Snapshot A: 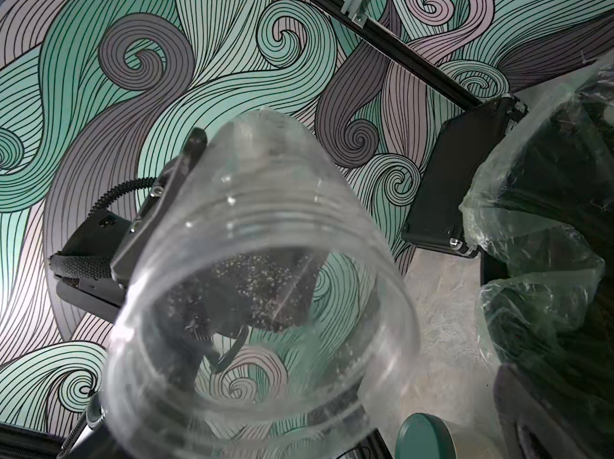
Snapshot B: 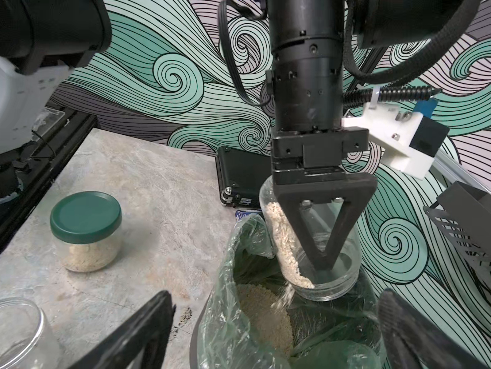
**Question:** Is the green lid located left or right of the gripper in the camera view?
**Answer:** Left

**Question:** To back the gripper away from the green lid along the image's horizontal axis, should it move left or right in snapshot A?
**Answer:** Left

